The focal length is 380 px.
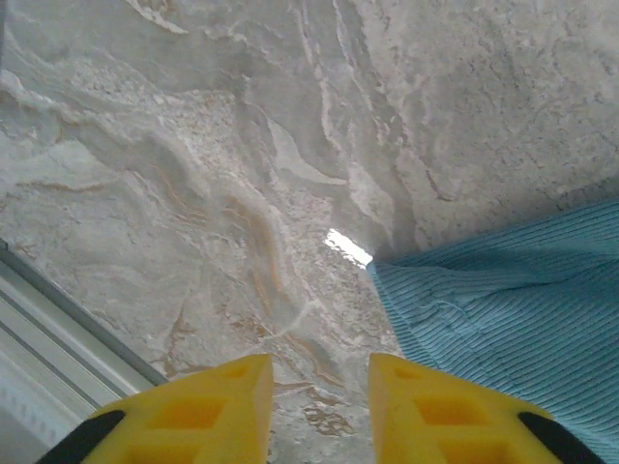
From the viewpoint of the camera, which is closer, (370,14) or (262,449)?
(262,449)

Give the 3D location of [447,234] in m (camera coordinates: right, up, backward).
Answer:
(0.047, -0.001, -0.134)

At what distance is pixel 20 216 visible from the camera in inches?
8.81

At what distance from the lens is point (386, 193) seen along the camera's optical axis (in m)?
0.137

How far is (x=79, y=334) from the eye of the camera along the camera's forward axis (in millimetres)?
241

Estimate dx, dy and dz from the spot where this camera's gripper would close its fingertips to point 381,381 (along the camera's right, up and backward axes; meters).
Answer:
(0.012, 0.005, 0.017)

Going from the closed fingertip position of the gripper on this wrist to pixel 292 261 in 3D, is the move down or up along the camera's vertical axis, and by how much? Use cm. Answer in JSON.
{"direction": "up", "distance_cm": 2.3}

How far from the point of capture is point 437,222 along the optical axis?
13.4 centimetres

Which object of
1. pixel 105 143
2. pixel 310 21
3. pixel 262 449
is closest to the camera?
pixel 262 449

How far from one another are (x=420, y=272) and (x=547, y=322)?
0.139ft

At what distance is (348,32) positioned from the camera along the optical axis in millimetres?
125

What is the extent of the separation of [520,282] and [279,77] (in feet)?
0.361

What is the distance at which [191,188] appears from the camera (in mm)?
169

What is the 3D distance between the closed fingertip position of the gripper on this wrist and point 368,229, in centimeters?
6.6

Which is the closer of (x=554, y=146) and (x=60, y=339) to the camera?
(x=554, y=146)

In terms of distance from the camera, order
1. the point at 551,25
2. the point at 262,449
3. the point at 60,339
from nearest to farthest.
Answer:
the point at 262,449 → the point at 551,25 → the point at 60,339

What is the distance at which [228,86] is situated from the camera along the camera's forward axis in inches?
5.81

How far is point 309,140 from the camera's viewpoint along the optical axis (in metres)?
0.142

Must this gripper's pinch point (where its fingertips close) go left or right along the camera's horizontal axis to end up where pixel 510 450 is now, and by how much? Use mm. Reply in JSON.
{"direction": "right", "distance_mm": 28}

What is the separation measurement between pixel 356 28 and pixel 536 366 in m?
0.125

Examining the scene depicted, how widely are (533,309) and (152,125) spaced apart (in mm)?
166

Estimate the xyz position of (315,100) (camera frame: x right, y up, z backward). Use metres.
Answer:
(0.001, 0.048, -0.136)

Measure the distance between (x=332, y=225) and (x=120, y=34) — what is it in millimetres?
121

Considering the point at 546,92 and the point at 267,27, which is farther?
the point at 267,27

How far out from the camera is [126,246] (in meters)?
0.197

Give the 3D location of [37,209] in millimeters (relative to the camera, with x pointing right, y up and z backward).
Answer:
(-159, 13, -216)

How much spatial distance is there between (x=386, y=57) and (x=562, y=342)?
10.7 cm
